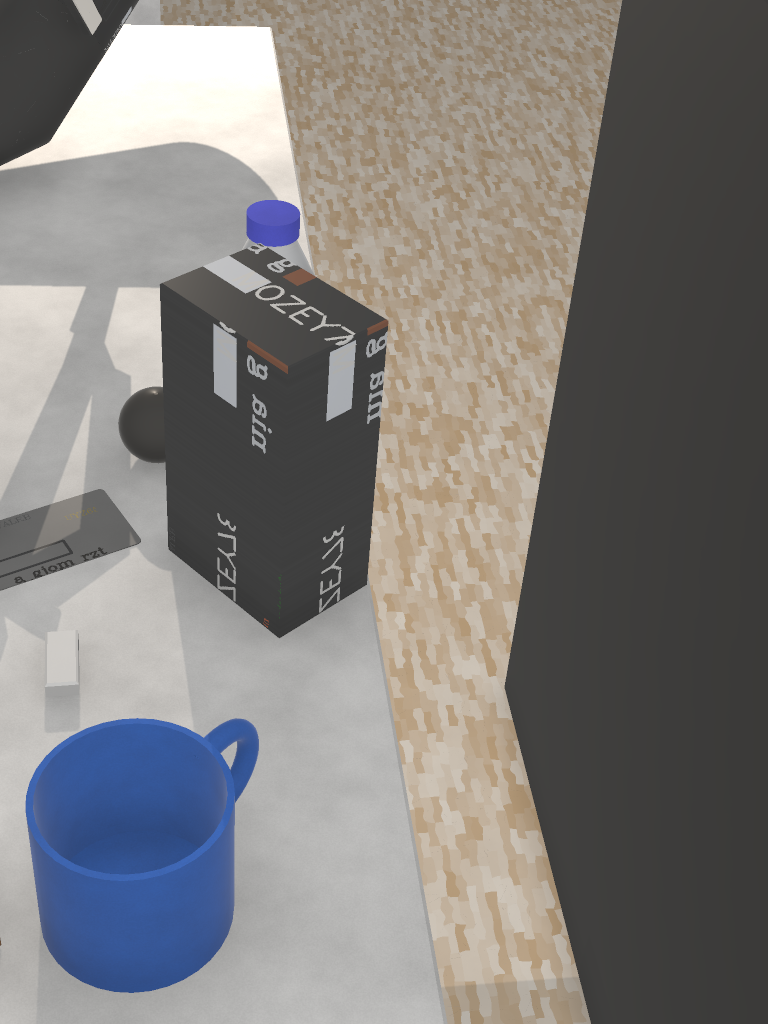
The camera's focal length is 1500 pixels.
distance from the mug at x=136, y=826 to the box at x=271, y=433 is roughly 19.1 cm
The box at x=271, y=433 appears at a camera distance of 70.7 cm.
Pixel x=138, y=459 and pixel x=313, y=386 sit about 23.0 cm from each other.
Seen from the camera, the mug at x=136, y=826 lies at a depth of 67.6 cm.
